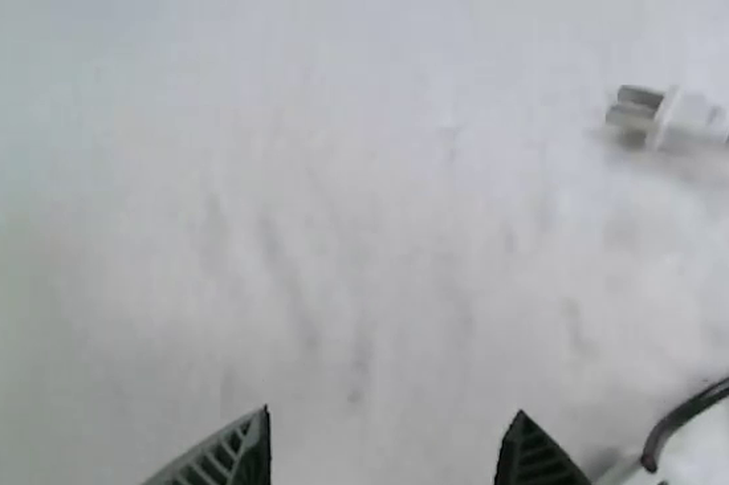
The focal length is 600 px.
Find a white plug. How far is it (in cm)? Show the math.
Pixel: (677, 118)
Edges: (666, 145), (669, 89)
Size in pixels = √((669 − 666)² + (145 − 89)²) = 56 px
Actual size ≈ 1.9 cm
Depth = focal length × actual size ÷ size in pixels = 600 × 1.9 ÷ 56 = 20.4 cm
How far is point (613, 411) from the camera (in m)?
0.189
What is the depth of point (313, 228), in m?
0.220
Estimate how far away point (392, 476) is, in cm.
19.0
